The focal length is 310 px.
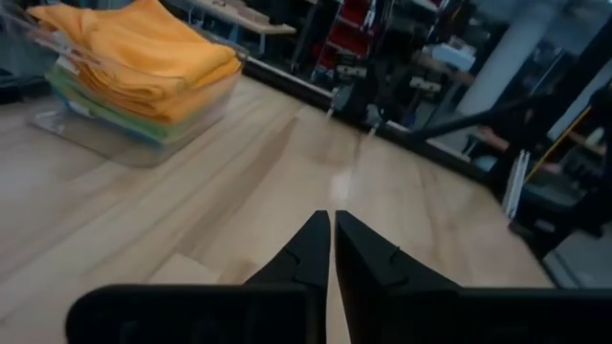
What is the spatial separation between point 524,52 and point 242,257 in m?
4.050

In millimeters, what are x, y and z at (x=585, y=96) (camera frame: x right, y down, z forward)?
(588, -168, 650)

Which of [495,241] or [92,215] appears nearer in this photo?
[92,215]

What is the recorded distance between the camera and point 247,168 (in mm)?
398

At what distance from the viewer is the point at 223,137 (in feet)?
1.452

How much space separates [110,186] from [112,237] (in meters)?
0.063

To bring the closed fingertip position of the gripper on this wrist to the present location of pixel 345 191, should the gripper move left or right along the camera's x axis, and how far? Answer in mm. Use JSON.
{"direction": "right", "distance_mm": 44}

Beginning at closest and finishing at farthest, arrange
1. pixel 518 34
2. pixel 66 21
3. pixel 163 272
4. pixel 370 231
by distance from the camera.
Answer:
pixel 370 231 → pixel 163 272 → pixel 66 21 → pixel 518 34

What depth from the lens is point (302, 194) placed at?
402 millimetres

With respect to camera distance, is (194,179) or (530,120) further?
(530,120)

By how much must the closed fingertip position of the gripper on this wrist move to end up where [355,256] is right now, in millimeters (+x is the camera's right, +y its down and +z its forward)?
(2, 2, -30)

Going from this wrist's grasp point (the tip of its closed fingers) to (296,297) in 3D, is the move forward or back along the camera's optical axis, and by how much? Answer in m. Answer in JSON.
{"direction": "back", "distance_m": 0.075}

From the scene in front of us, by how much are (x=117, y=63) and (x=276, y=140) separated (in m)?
0.247

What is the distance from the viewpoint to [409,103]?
0.523 metres

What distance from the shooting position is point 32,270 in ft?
0.654

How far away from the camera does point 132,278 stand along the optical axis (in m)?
0.222

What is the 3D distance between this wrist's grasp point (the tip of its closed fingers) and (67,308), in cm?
19.0

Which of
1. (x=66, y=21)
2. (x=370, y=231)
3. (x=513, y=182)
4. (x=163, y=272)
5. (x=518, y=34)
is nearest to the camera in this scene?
(x=370, y=231)

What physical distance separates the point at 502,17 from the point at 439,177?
3.536 metres

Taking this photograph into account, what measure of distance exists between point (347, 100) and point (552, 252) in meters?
0.497

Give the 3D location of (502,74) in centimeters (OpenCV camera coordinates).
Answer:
(211.7, -110.7, 334.8)

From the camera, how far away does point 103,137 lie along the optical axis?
1.099 ft

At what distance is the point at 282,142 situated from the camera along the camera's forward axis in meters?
0.504

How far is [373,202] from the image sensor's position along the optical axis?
460 mm

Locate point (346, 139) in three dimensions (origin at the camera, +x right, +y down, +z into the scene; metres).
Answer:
(0.077, -0.074, 0.633)

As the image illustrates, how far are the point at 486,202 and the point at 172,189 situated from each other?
2.020ft

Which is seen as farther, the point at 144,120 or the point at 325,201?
the point at 325,201
